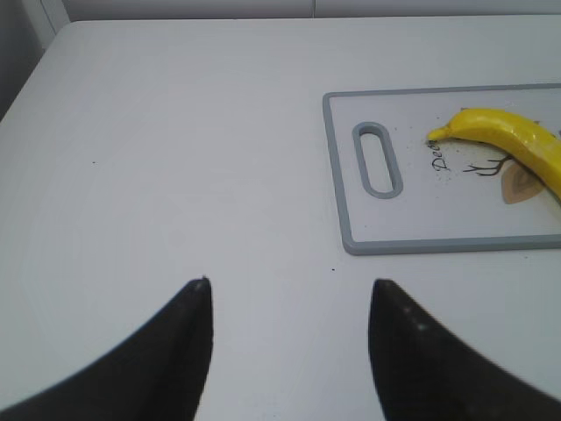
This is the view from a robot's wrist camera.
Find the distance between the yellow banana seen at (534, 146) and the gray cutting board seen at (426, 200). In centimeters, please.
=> 11.8 cm.
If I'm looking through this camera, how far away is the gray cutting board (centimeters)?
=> 41.9 cm.
